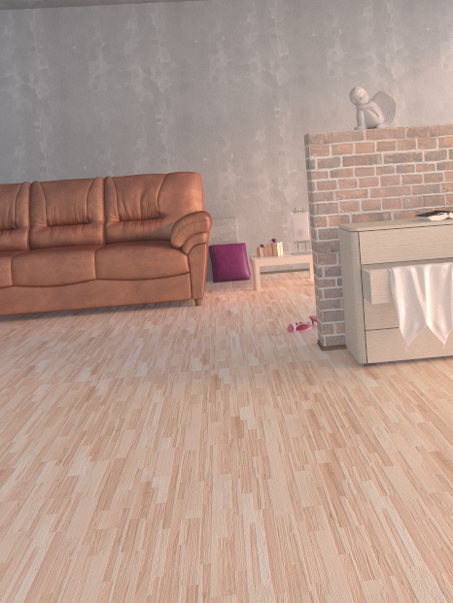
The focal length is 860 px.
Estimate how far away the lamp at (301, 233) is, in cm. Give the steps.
Endpoints: (296, 209), (298, 253)
True size ≈ 35.0 cm
Apparent size = √((298 − 296)² + (253 − 209)²) = 44 px
Depth = focal length × true size / apparent size = 860 × 35.0 / 44 = 684.1 cm
